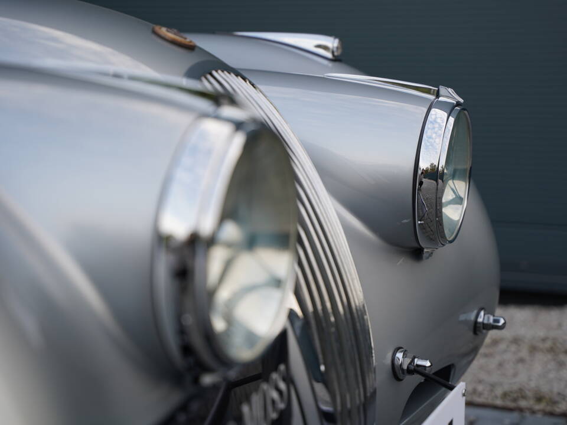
max dimension of the headlight near <225, 243>: 19.7 cm.
measured depth of the chrome bolt near <406, 362>: 117.0 cm.
the rusty circular badge near <173, 36> length estimate: 4.9 cm.
the chrome bolt near <406, 362> real width: 3.5 cm.
